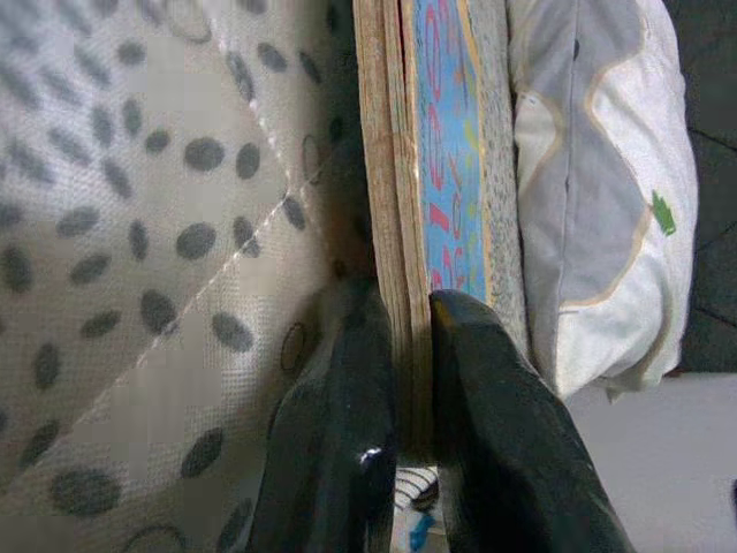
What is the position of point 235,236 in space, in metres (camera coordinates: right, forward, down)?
(-0.025, 0.083, -0.007)

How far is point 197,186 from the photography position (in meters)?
0.08

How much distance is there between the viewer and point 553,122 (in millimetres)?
388

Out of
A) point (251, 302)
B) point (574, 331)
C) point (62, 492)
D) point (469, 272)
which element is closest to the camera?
point (62, 492)

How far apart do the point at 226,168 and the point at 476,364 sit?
0.05 m

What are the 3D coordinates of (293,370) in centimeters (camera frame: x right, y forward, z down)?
(-1.6, 8.9, 1.8)

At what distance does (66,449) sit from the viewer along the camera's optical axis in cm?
6.1

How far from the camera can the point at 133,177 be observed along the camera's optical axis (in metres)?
0.07

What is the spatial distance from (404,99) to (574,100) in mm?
355

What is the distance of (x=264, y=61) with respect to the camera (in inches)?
3.50

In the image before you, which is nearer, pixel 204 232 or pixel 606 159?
pixel 204 232

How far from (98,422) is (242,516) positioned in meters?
0.03

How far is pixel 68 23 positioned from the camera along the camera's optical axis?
0.06 metres

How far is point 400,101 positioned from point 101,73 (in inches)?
1.98

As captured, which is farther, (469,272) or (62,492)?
(469,272)

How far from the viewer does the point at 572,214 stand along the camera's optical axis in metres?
0.38

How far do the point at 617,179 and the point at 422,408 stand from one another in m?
0.37

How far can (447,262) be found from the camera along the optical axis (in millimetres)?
134

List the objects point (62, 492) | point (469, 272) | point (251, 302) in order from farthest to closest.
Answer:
point (469, 272)
point (251, 302)
point (62, 492)

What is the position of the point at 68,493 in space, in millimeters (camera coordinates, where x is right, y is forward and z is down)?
(-40, 61, 28)

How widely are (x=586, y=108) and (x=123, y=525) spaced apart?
0.42m

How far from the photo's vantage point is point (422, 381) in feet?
0.28
